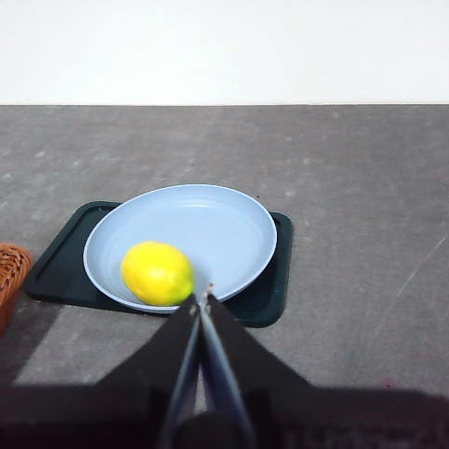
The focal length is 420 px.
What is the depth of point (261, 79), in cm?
74.9
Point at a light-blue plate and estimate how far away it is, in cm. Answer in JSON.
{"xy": [219, 226], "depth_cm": 47.8}
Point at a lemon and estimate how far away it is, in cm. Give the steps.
Pixel: (157, 271)
Endpoints: (121, 273), (192, 273)
Span in pixels = 192 - 121 = 71 px
Real span ≈ 6.5 cm
Distance = focal length × real span / span in pixels = 420 × 6.5 / 71 = 38.5 cm
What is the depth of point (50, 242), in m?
0.51
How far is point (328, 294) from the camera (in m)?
0.40
